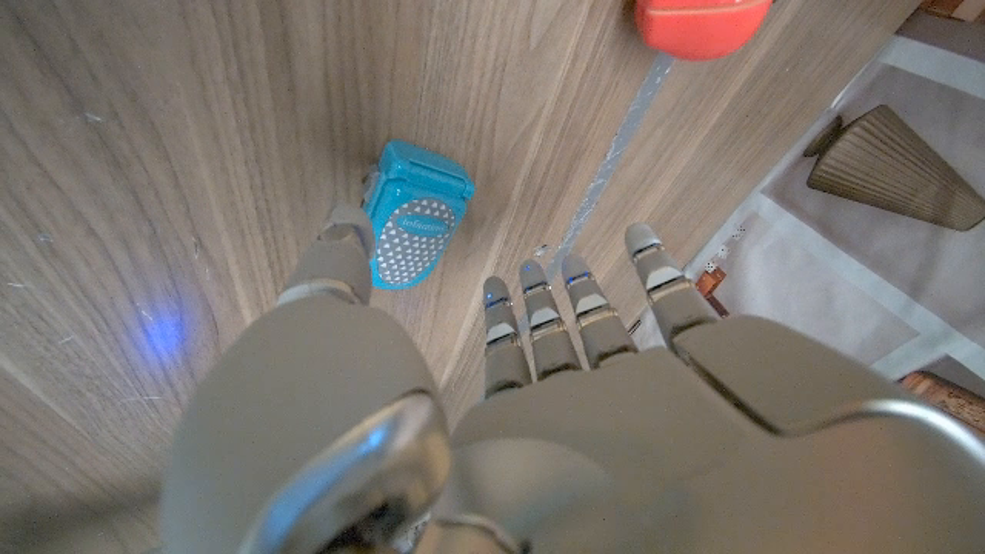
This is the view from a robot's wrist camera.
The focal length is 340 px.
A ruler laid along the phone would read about 3 inches.
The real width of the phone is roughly 2 inches.
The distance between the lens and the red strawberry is 6 inches.
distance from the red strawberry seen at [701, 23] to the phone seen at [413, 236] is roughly 7 inches
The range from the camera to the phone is 7 inches.
